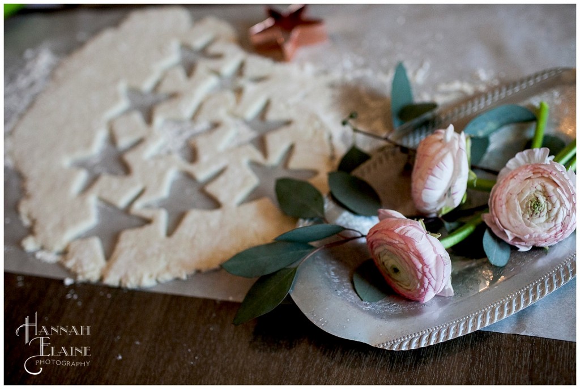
how long is the copper star cookie cutter at (286, 32) -> 64 mm
check: width of the pale yellow dough at (147, 155) < 140 mm? True or false? -> false
Is the pink ranunculus flower at (533, 200) more than 90 mm wide, edge to edge? True or false? -> false
Next, the distance between the pale yellow dough at (147, 155) and the silver serving tray at (467, 274). -> 260 mm
Along the viewing direction, how far away is the pale yellow dough at (147, 155)? -> 540 mm
The silver serving tray and the copper star cookie cutter at (286, 32): which one is nearer to the camera? -> the silver serving tray
